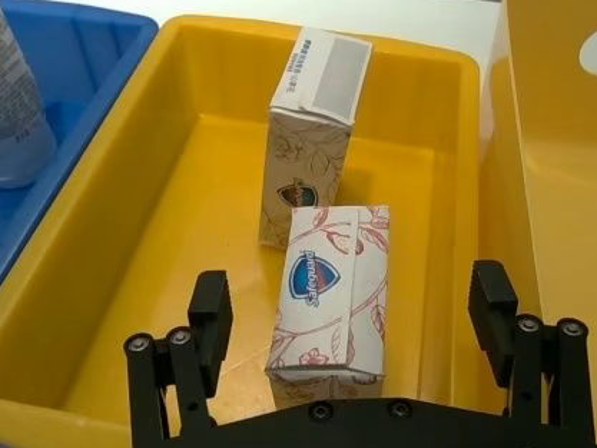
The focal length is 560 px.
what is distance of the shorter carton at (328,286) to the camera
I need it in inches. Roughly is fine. around 7 inches
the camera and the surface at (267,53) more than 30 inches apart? no
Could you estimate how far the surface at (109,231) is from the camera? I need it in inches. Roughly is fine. around 11 inches
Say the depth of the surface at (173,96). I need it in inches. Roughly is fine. around 13 inches
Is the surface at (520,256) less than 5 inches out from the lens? no
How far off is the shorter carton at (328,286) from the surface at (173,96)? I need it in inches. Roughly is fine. around 7 inches
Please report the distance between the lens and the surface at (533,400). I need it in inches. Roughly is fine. around 5 inches
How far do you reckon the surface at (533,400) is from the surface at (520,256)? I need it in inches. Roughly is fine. around 3 inches
